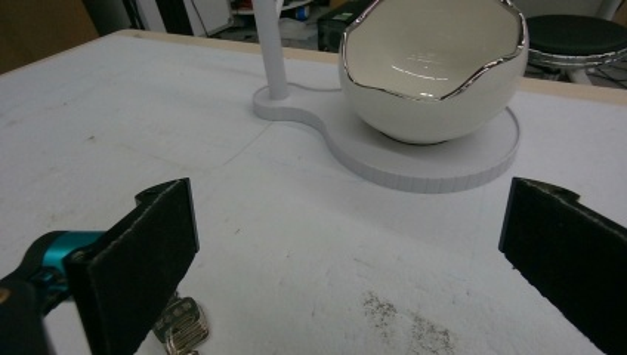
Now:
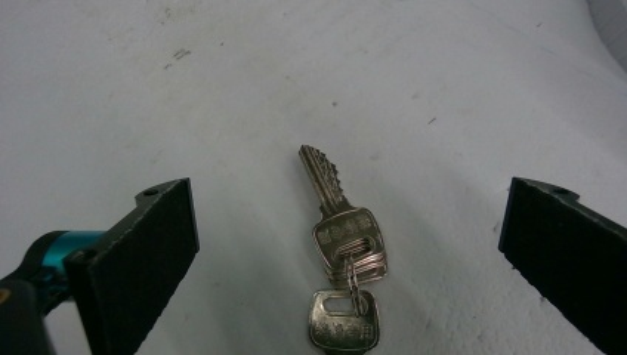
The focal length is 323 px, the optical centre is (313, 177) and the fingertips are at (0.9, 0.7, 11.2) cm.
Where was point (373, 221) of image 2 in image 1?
[194, 303]
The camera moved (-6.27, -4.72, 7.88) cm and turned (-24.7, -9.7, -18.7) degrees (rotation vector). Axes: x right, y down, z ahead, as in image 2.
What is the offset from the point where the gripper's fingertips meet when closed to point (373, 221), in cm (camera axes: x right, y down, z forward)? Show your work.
Match in image 1: (194, 303)
Lens distortion: small
With the camera's turn undone = (194, 303) rotated by (24.7, 9.7, 18.7) degrees = (248, 126)
Parallax in x = 248 − 373 = -125 px
Pixels from centre = 248 − 313 = -65 px
Depth = (focal length × move right − pixels from centre × move ahead) ÷ parallax = (323 × (-6.27) − (-65) × 7.88) ÷ (-125) = (-2025.21 − (-512.2)) ÷ (-125) = -1513.01 ÷ (-125) = 12.1 cm
Right of the camera = (x − centre x) × depth ÷ focal length = (373 − 313) × 12.1 ÷ 323 = 2.2 cm
Down from the camera = (y − centre y) × depth ÷ focal length = (221 − 177) × 12.1 ÷ 323 = 1.6 cm
Offset = (right, down, depth) − fingertips = (2.2, 1.6, 12.1) − (0.9, 0.7, 11.2) = (1.3, 0.9, 0.9) cm
Between the fingers? maybe
